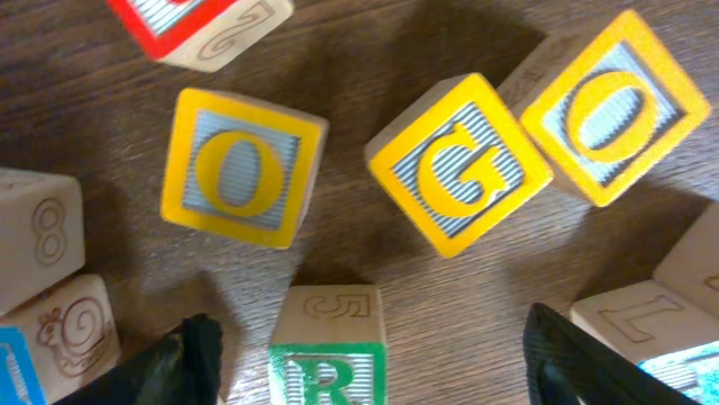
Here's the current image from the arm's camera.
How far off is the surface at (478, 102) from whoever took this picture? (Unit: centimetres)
7.6 cm
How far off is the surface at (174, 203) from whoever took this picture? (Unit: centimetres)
8.2 cm
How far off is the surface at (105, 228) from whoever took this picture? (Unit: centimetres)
11.6 cm
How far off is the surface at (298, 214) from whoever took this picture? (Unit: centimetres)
8.3 cm
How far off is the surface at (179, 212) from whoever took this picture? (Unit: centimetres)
8.2 cm
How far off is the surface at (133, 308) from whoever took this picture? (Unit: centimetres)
12.3 cm
